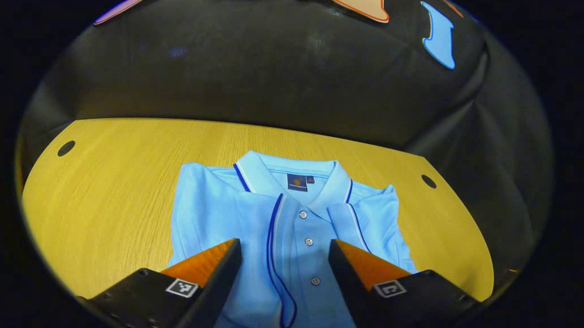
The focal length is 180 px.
Operator: Tell me the distance from the camera to the spot at pixel 437,166. I need it in centimeters. Leave out the unit.
Robot: 57.6
Operator: Measure the spot at pixel 373,129 to the spot at pixel 280,232, straight line. I need it in centimeters. Leave out the unit.
Robot: 35.0
Operator: Depth of the spot at pixel 215,192 from the viewer? I need it in centimeters. Leave out the unit.
Robot: 17.4
Operator: Which is the more faraway one, the spot at pixel 280,232 or the spot at pixel 401,185?
Robot: spot at pixel 401,185
Operator: checking depth order, the spot at pixel 331,73 or the spot at pixel 373,129 nearer the camera?
Robot: spot at pixel 331,73
